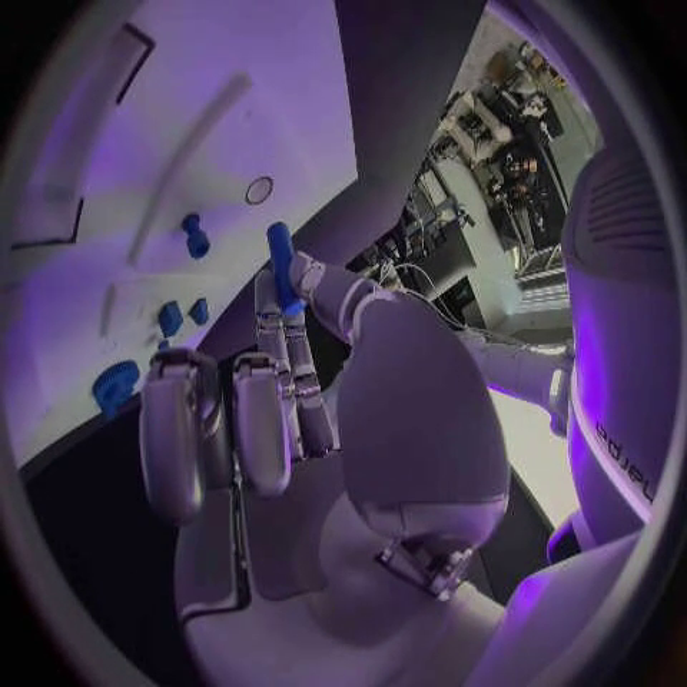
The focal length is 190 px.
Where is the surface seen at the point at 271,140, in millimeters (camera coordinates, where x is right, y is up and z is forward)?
(-42, 100, 90)

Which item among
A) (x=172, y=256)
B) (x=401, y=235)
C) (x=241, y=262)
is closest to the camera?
(x=172, y=256)

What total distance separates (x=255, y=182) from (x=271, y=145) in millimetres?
24

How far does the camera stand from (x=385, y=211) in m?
0.383

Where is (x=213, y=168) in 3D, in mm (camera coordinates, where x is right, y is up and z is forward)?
(-68, 77, 76)

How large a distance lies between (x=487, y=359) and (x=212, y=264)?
50.7 cm

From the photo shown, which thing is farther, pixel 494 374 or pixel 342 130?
pixel 494 374

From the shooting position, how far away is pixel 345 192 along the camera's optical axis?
0.702 ft

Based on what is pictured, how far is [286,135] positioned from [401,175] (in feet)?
0.796

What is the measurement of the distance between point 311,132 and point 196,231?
0.306 feet

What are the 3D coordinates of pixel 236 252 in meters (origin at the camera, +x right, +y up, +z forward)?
(-0.097, 0.069, 0.162)

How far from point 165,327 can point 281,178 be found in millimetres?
141

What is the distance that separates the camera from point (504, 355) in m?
0.330

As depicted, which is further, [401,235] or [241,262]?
[401,235]

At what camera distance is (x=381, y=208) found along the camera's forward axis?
34.9 centimetres

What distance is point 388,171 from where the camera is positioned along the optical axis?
227mm

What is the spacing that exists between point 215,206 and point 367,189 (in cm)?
21.4

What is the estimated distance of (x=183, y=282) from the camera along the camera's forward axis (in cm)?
13.0

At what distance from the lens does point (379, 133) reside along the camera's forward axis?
0.479 feet

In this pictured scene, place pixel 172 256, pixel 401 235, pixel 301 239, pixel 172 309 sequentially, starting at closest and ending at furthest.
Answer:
1. pixel 172 256
2. pixel 172 309
3. pixel 301 239
4. pixel 401 235

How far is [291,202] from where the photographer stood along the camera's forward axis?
15.9 cm

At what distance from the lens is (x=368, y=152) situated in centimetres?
16.5
